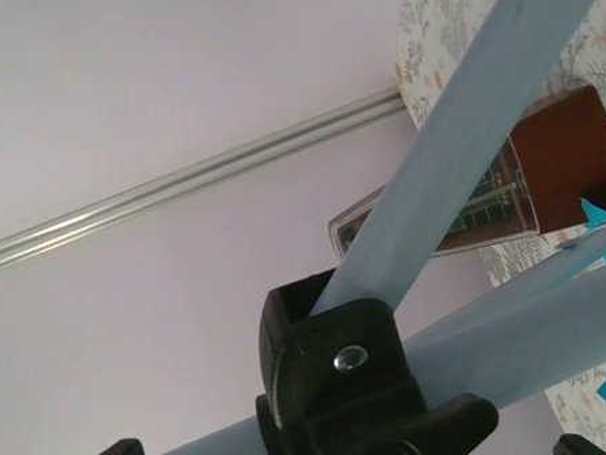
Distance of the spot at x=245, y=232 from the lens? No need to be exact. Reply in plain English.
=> Looking through the camera, the spot at x=245, y=232 is about 85 cm away.
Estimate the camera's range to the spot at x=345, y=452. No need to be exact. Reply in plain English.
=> The depth of the spot at x=345, y=452 is 9 cm.
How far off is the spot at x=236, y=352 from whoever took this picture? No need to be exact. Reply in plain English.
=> The scene depth at the spot at x=236, y=352 is 80 cm.
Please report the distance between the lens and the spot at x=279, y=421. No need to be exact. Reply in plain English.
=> The distance between the lens and the spot at x=279, y=421 is 10 cm.
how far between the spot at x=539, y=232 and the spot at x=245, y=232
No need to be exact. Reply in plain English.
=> The vector from the spot at x=539, y=232 to the spot at x=245, y=232 has a length of 51 cm.
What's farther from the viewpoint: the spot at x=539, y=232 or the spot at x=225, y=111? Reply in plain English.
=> Checking the spot at x=539, y=232 against the spot at x=225, y=111, the farther from the camera turns out to be the spot at x=225, y=111.
